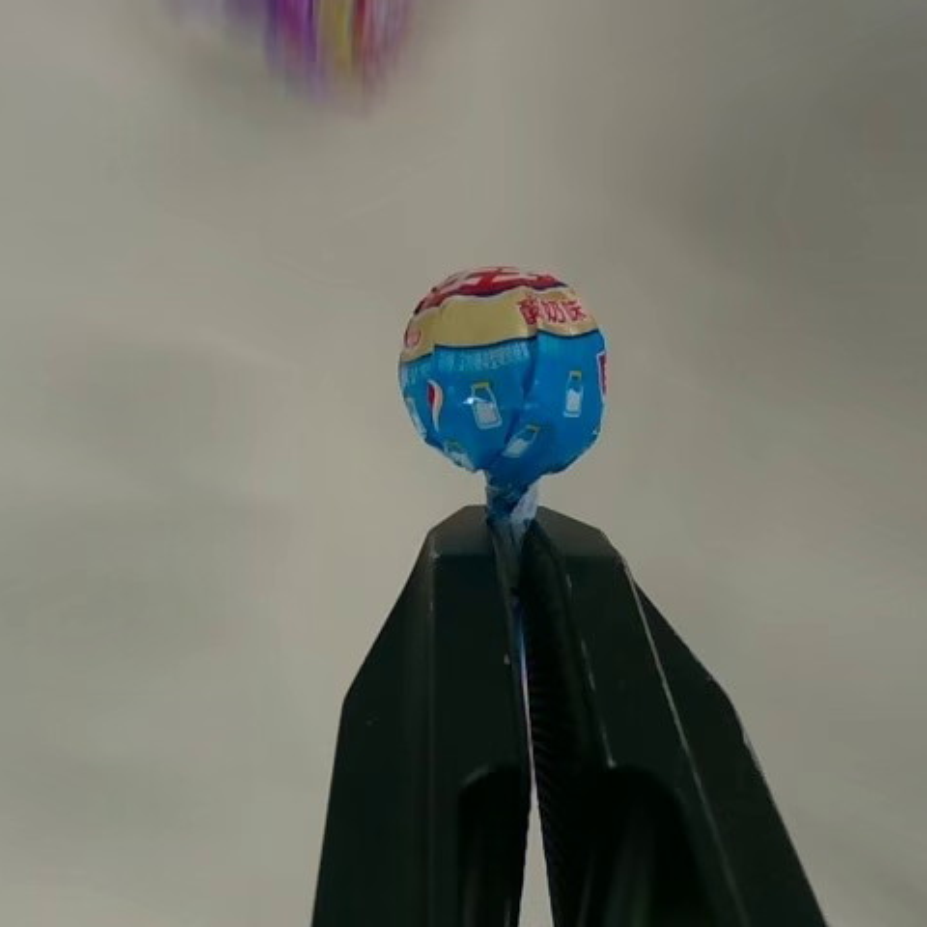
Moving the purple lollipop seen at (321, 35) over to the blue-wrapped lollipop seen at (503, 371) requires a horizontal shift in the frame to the right.
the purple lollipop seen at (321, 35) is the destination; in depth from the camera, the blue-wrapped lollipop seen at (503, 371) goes farther
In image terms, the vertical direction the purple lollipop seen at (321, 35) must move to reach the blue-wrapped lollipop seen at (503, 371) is down.
